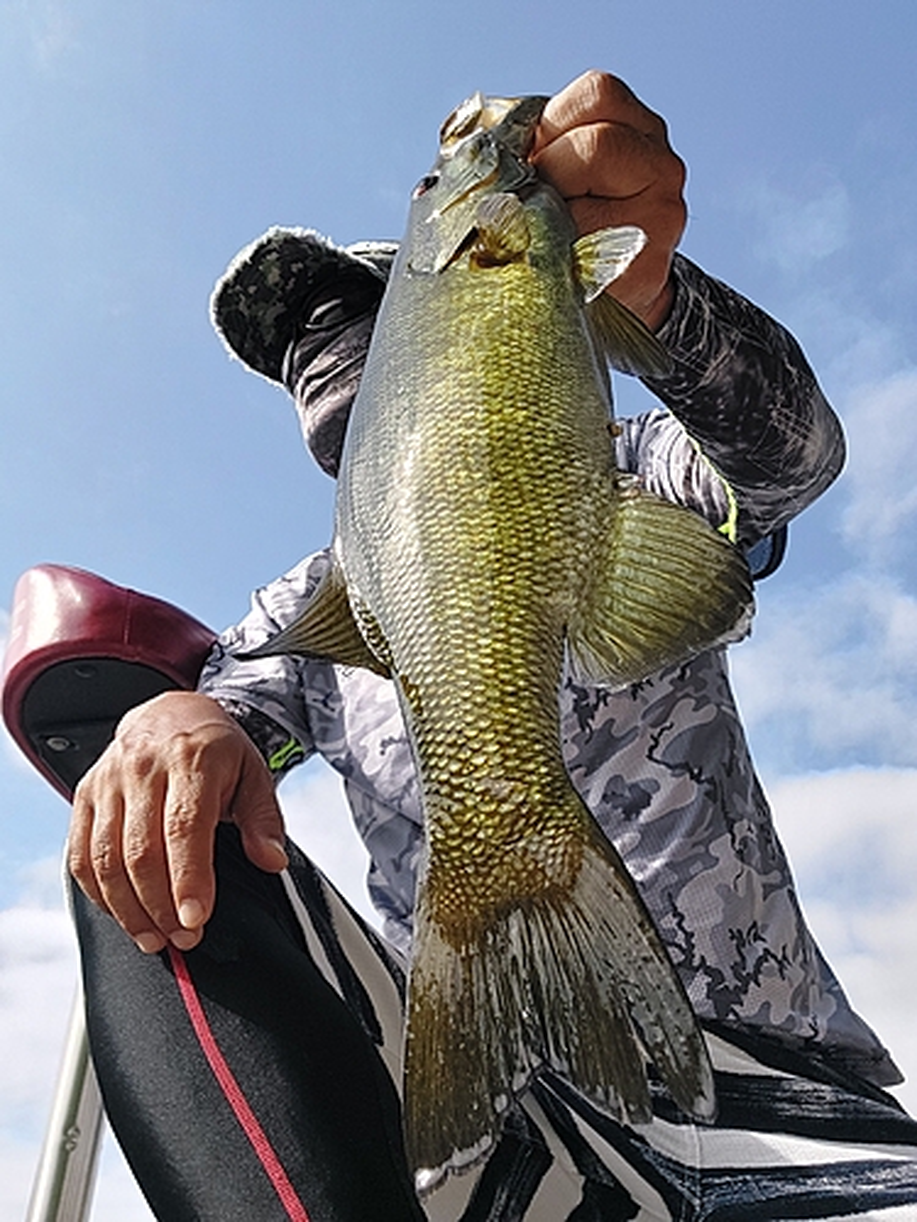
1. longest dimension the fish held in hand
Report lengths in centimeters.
43.0 centimetres
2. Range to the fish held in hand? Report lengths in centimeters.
78.2 centimetres
